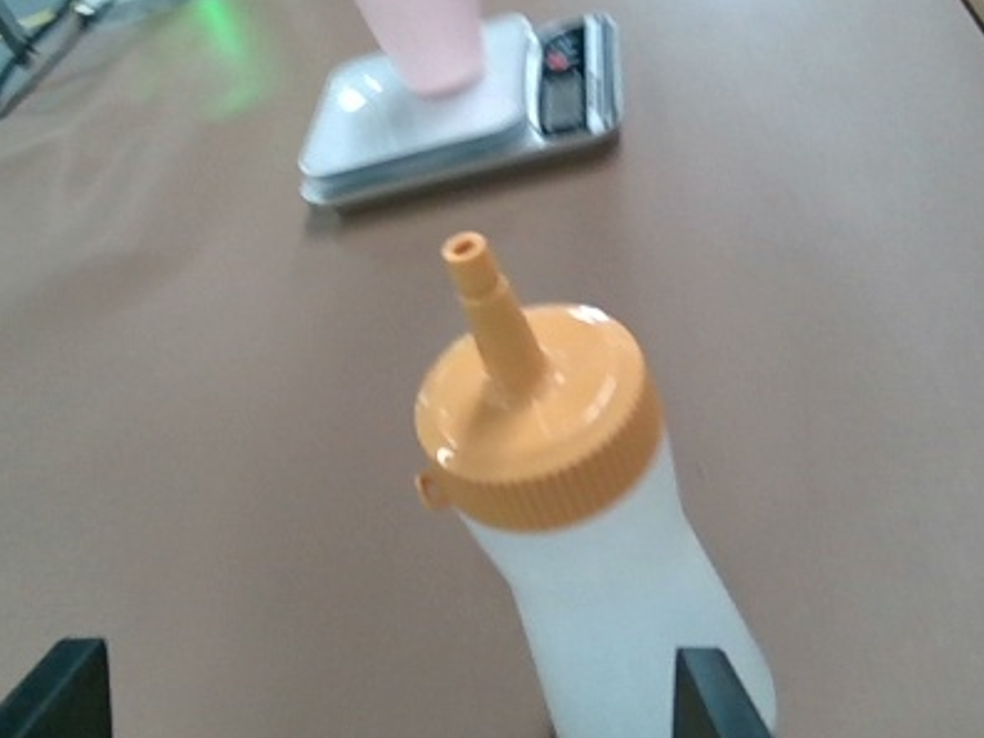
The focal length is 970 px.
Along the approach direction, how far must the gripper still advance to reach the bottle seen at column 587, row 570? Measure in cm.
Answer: 4.8 centimetres.
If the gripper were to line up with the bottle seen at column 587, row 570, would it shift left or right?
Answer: Right.
